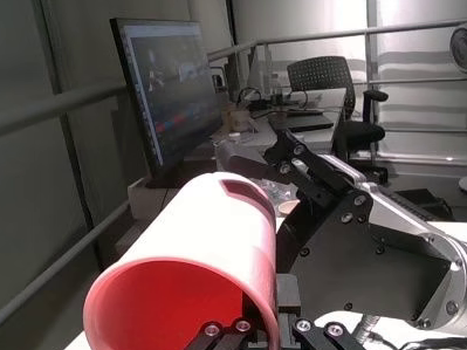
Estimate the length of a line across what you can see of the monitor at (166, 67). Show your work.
Physical span ≈ 36.1 cm
Endpoints: (154, 21), (188, 151)
Span in pixels = √((188 - 154)² + (151 - 21)²) = 134 px
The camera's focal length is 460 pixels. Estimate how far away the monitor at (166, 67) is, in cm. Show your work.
Depth = focal length × physical span / span in pixels = 460 × 36.1 / 134 = 123.9 cm
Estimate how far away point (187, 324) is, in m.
0.20
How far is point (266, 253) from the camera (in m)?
0.17
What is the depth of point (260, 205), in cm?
21.3
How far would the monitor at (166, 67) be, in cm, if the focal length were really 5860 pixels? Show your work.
Depth = focal length × physical span / span in pixels = 5860 × 36.1 / 134 = 1578.7 cm
